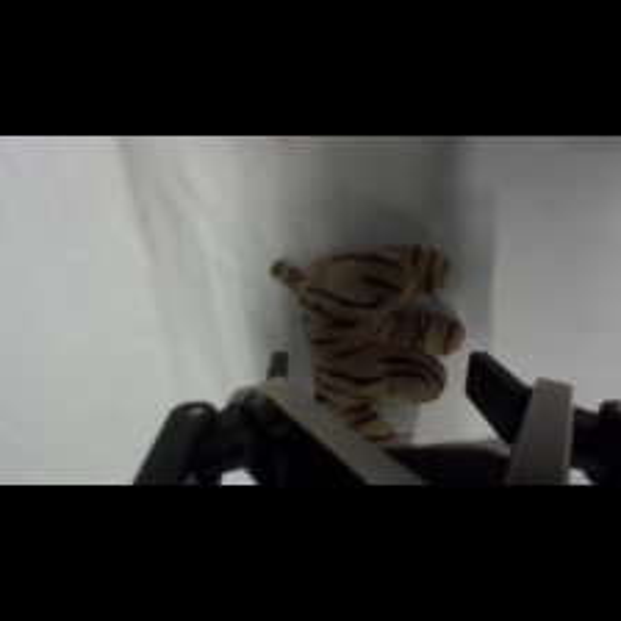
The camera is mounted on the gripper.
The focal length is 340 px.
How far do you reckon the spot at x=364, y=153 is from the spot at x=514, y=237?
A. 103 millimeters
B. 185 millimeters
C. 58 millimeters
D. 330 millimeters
A

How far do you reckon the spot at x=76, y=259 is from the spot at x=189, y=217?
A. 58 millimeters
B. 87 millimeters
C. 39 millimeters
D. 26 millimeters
B

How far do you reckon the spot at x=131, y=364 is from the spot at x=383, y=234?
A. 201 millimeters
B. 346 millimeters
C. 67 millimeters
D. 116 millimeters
A

